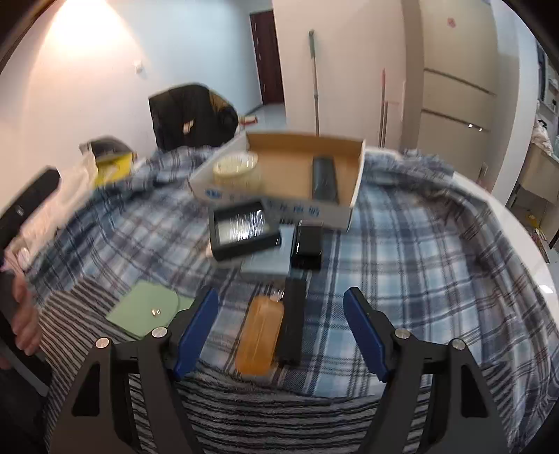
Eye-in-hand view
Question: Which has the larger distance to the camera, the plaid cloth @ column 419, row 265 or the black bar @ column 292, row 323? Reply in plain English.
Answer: Between the black bar @ column 292, row 323 and the plaid cloth @ column 419, row 265, the one that lies farther from the camera is the plaid cloth.

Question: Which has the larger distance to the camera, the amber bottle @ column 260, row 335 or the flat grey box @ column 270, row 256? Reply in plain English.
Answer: Between the flat grey box @ column 270, row 256 and the amber bottle @ column 260, row 335, the one that lies farther from the camera is the flat grey box.

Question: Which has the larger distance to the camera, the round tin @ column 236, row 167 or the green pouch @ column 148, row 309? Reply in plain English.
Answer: Between the green pouch @ column 148, row 309 and the round tin @ column 236, row 167, the one that lies farther from the camera is the round tin.

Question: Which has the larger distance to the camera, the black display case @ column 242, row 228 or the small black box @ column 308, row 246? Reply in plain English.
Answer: Between the small black box @ column 308, row 246 and the black display case @ column 242, row 228, the one that lies farther from the camera is the black display case.

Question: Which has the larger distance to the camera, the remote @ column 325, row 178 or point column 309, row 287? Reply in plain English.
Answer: Between point column 309, row 287 and the remote @ column 325, row 178, the one that lies farther from the camera is the remote @ column 325, row 178.

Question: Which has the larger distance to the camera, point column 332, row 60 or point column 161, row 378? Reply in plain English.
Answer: Between point column 161, row 378 and point column 332, row 60, the one that lies farther from the camera is point column 332, row 60.

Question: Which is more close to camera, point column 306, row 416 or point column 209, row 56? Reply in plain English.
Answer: Between point column 306, row 416 and point column 209, row 56, the one more in the foreground is point column 306, row 416.

